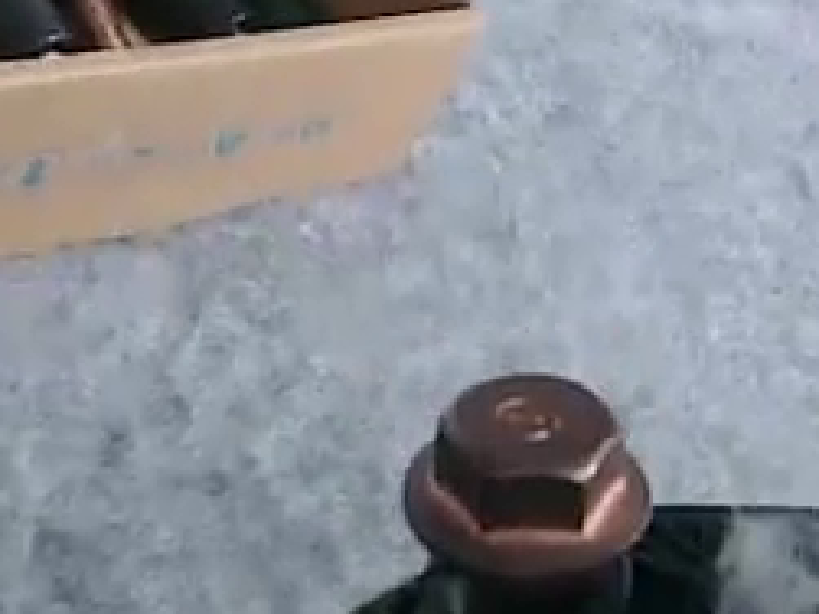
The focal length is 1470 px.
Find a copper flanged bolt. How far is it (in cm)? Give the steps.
Location: (530, 491)
Edge pixels: (406, 478), (644, 478)
Span in pixels = 644 - 406 = 238 px
Real span ≈ 2.0 cm
Depth = focal length · real span / span in pixels = 1470 · 2.0 / 238 = 12.4 cm
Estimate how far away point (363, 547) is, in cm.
28.2
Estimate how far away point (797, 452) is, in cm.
36.6
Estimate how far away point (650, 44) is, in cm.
46.0
